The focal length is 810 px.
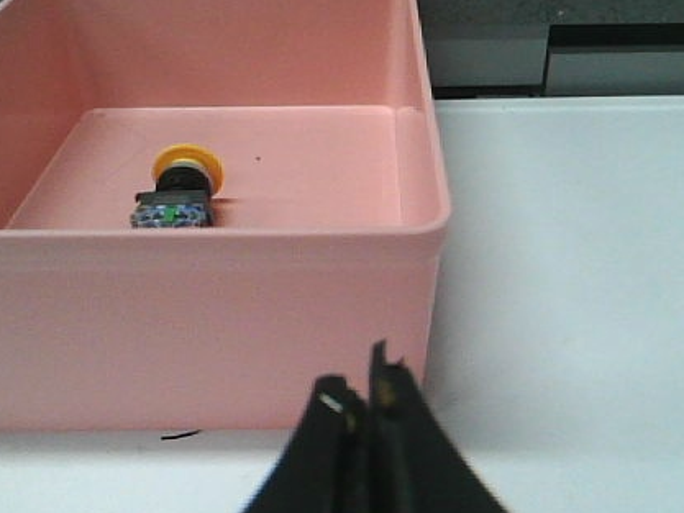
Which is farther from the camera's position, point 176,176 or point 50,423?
point 176,176

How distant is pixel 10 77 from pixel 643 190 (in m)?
0.371

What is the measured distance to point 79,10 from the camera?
531mm

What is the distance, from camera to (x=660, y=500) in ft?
0.976

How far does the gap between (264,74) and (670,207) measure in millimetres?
276

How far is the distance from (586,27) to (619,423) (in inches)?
13.12

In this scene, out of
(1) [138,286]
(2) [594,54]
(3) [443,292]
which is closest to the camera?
(1) [138,286]

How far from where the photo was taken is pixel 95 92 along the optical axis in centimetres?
56.5

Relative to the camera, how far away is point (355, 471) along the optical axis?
3.55 inches

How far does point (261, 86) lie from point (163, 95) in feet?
0.231

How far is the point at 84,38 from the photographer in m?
0.542

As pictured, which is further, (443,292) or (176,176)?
(176,176)

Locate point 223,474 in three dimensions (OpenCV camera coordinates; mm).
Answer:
(-45, 82, 311)

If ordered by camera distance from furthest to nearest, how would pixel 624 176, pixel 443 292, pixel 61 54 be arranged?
pixel 61 54, pixel 624 176, pixel 443 292

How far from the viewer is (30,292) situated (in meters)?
0.279

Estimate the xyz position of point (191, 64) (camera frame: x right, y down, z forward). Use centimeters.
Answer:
(-10.4, -13.2, 55.2)

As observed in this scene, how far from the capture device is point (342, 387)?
0.113m

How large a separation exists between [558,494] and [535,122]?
307mm

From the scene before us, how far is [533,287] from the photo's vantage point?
399 millimetres

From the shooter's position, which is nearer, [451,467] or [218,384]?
[451,467]

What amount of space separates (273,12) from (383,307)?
1.023 feet

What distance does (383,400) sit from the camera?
4.07 inches

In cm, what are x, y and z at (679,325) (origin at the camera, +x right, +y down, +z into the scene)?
(15.5, 3.1, 37.4)
